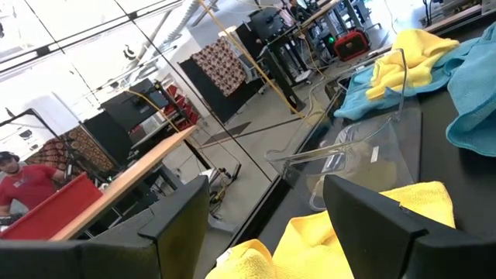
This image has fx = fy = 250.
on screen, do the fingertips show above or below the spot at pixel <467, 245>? above
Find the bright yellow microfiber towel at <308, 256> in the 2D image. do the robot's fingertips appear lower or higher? higher
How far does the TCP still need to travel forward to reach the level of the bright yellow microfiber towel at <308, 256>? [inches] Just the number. 4.0
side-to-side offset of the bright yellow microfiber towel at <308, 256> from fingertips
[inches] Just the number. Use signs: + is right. 1.9
